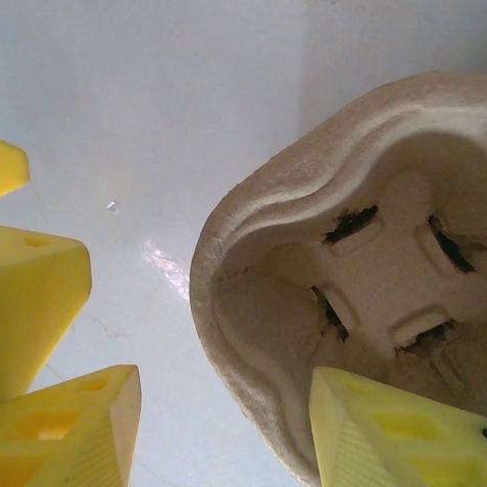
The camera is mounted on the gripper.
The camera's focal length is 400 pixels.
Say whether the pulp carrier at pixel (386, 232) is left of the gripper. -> Nope.
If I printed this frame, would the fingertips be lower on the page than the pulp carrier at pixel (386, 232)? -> Yep.
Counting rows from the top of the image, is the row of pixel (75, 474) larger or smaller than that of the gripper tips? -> The row number is larger for pixel (75, 474).
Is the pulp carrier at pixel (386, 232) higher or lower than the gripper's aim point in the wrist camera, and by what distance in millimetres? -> About 15 mm up.
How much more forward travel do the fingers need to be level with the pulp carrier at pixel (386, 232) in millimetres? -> Approximately 53 mm.
